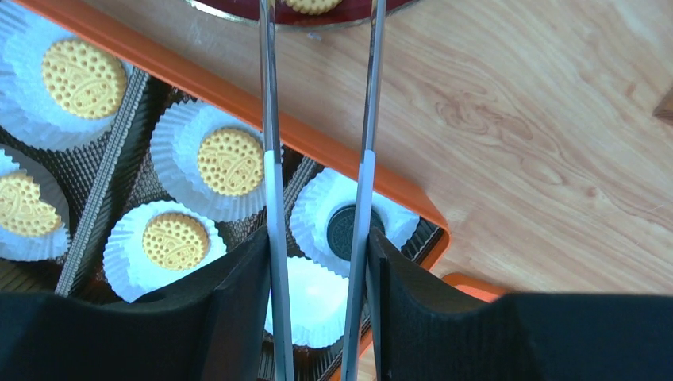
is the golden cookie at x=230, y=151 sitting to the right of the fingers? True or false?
false
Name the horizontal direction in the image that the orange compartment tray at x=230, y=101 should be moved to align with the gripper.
right
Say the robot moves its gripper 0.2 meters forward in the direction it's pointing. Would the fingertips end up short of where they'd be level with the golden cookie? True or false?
false
